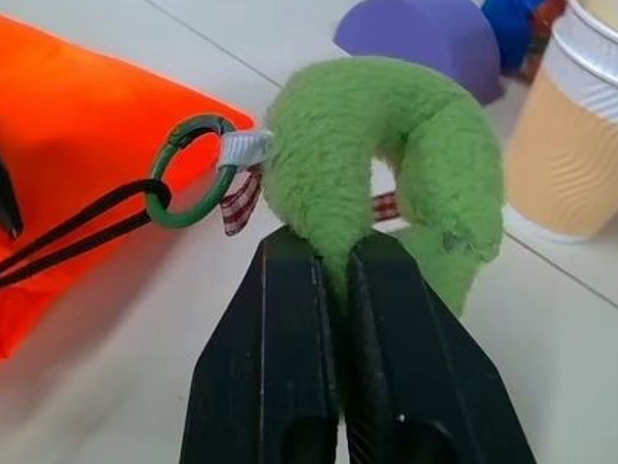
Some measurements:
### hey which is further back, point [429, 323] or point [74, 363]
point [74, 363]

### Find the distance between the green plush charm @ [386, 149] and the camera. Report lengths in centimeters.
11.3

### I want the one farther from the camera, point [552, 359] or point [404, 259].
point [552, 359]

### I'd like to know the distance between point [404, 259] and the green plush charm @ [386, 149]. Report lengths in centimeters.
3.7

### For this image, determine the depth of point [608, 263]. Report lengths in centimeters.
28.4

